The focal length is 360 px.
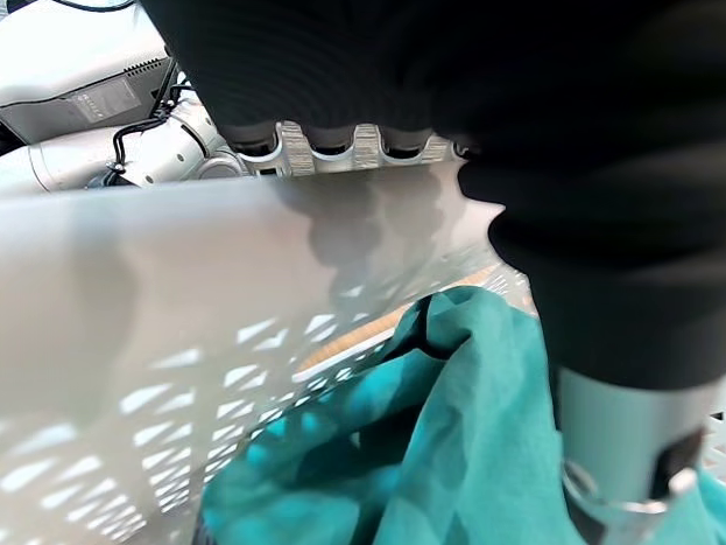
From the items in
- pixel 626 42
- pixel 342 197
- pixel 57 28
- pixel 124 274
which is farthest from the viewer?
pixel 57 28

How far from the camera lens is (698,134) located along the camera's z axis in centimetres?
4.1

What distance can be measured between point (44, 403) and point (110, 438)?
2.4 cm

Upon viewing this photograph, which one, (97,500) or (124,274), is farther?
(97,500)

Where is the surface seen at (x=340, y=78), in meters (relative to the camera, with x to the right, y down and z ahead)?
(-0.004, -0.036, 0.070)

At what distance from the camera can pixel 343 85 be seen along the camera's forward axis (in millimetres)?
72

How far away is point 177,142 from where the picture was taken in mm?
397

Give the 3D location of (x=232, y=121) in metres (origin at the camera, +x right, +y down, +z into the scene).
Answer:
(-0.031, -0.035, 0.090)

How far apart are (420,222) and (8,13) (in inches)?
23.29

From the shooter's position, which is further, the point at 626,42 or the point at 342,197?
the point at 342,197

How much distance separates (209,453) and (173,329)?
7.0 cm

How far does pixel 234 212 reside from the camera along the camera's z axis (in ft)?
0.23

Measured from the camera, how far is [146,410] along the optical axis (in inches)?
3.34

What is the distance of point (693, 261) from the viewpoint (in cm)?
4.6

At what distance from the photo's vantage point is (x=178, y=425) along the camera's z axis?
0.10m

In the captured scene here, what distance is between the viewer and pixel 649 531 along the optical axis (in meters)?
0.07

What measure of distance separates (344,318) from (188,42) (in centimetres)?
7.1

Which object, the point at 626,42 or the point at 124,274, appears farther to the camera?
the point at 124,274

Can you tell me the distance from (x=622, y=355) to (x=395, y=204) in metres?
0.06

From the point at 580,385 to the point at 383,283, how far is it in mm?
59

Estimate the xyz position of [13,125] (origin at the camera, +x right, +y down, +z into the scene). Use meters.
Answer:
(-0.364, -0.153, 0.393)

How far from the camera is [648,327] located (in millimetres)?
50

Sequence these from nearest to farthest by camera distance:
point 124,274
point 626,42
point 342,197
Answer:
point 626,42
point 124,274
point 342,197
